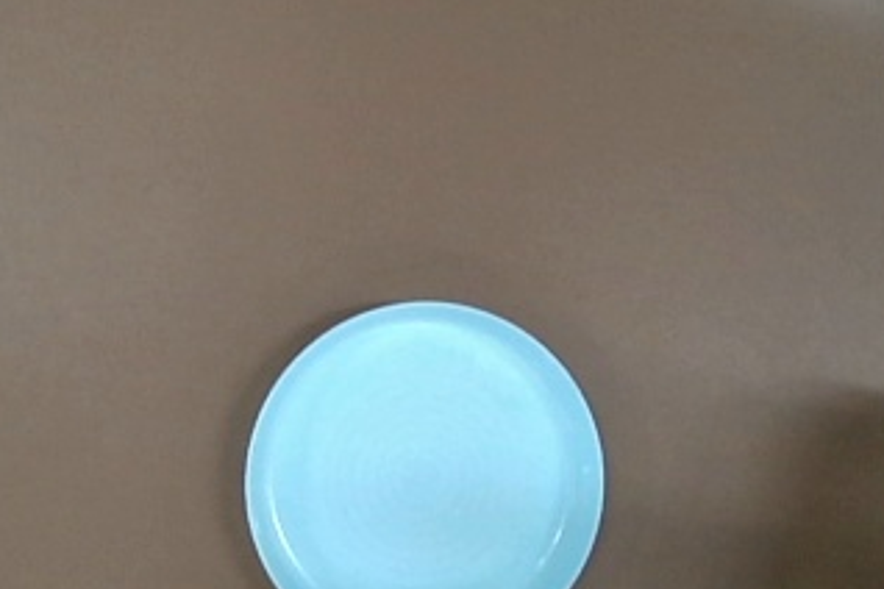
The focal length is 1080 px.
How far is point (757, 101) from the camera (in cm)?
59.5
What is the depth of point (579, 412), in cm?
56.4
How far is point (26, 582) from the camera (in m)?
0.553
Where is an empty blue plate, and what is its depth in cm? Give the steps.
Pixel: (426, 482)
Opposite edges: (246, 483), (604, 483)
Span in the image = 604 - 246 = 358 px
Actual span ~ 18.7 cm
Depth = focal length * actual span / span in the image = 1080 * 18.7 / 358 = 56.4 cm
